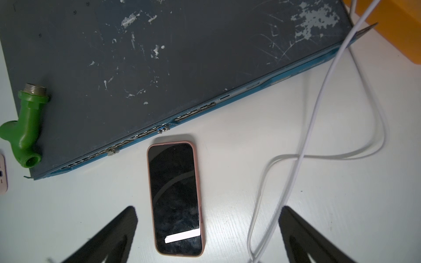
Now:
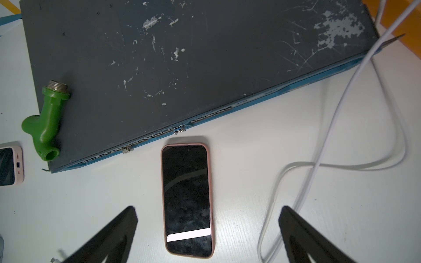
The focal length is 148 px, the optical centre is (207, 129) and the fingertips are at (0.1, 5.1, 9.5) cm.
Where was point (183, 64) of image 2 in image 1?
[164, 62]
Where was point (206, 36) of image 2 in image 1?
[185, 32]
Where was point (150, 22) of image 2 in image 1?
[129, 19]
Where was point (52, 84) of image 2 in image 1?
[28, 87]
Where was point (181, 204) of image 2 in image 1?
[169, 203]
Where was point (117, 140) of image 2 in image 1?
[101, 142]
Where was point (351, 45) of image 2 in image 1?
[327, 36]
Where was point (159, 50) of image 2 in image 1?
[139, 48]
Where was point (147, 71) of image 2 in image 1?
[127, 70]
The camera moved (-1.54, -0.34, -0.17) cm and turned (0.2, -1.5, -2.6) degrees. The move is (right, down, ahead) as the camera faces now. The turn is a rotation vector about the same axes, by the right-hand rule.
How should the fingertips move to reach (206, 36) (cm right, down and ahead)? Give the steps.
In image 1: (185, 32)
Lens distortion: small
Without the rotation = (185, 32) rotated by (-0.2, 1.5, 2.6) degrees = (193, 32)
Disparity in x = 193 - 206 = -13 px
Pixels from centre = 193 - 207 = -14 px
Depth = (focal length · move right - pixels from centre · move ahead) / disparity = (148 · (-1.54) - (-14) · (-0.17)) / (-13) = (-227.92 - 2.38) / (-13) = -230.3 / (-13) = 17.7 cm
Right of the camera ≈ -0.1 cm
Down from the camera ≈ -10.4 cm
Offset = (right, down, depth) - fingertips = (-0.1, -10.4, 17.7) - (0.1, 5.1, 9.5) = (-0.2, -15.5, 8.2) cm
Would closing now pinch that exact spot? no
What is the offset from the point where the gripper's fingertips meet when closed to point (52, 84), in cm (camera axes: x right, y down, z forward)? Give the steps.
In image 1: (28, 87)
Lens distortion: small
Without the rotation = (28, 87) rotated by (-0.2, 1.5, 2.6) degrees = (39, 81)
Disparity in x = 39 - 52 = -13 px
Pixels from centre = 39 - 207 = -168 px
Depth = (focal length · move right - pixels from centre · move ahead) / disparity = (148 · (-1.54) - (-168) · (-0.17)) / (-13) = (-227.92 - 28.56) / (-13) = -256.48 / (-13) = 19.7 cm
Right of the camera ≈ -20.7 cm
Down from the camera ≈ -5.7 cm
Offset = (right, down, depth) - fingertips = (-20.7, -5.7, 19.7) - (0.1, 5.1, 9.5) = (-20.8, -10.8, 10.2) cm
Would closing now pinch that exact spot? no
